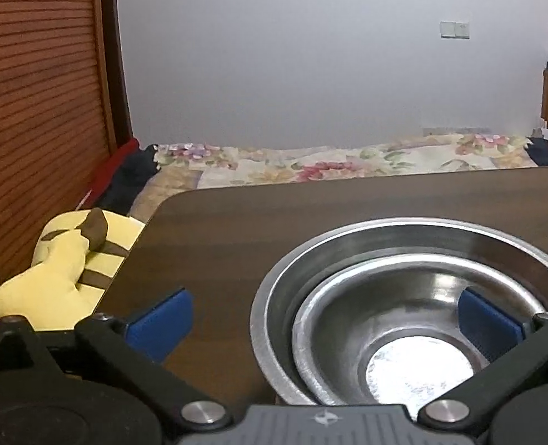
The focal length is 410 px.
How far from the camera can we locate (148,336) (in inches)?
4.80

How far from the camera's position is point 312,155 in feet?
4.827

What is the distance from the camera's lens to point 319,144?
7.413 ft

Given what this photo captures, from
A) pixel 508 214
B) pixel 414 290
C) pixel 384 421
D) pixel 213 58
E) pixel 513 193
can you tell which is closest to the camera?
pixel 384 421

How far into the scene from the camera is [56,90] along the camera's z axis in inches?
36.95

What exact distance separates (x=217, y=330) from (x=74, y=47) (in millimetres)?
1041

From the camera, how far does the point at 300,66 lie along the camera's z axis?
6.815ft

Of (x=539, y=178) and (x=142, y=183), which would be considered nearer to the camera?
(x=539, y=178)

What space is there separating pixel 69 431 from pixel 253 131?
2.271 m

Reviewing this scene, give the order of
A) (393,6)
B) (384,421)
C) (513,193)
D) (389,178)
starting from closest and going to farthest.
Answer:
(384,421) < (513,193) < (389,178) < (393,6)

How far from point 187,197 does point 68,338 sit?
1.484 ft

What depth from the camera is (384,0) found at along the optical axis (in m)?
1.875

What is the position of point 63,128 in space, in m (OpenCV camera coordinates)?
(-0.575, -0.239, 0.991)

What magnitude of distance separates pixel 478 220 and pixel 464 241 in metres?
0.216

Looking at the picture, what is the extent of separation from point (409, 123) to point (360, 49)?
496 mm

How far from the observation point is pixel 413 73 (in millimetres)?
2036

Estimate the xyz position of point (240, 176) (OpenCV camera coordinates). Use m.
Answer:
(-0.105, -0.144, 1.304)

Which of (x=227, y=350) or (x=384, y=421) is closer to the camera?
(x=384, y=421)

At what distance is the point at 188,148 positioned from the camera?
1524 millimetres

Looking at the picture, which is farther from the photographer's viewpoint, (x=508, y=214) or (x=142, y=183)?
(x=142, y=183)

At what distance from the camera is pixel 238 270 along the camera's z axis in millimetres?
376

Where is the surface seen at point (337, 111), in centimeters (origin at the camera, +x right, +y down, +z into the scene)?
(33.5, -60.1, 217.0)

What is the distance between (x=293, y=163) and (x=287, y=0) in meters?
1.066
